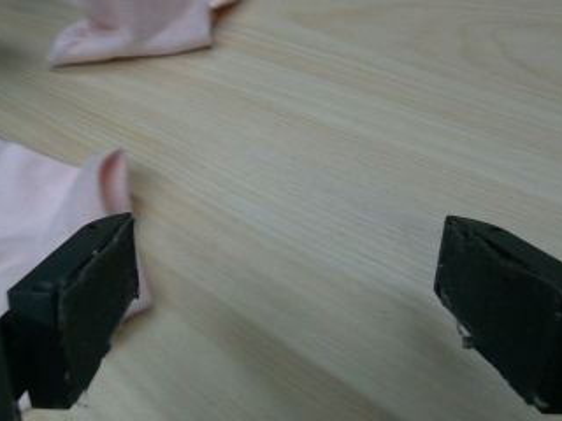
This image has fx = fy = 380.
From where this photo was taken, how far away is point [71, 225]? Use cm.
Roughly 13.3 cm.
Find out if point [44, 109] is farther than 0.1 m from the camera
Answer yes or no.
Yes.
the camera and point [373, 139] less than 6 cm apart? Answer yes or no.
No.
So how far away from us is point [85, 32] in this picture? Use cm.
Roughly 19.4 cm.
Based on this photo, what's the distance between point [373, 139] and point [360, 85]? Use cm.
Roughly 2.9 cm.
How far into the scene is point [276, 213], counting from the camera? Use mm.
Roughly 139 mm.
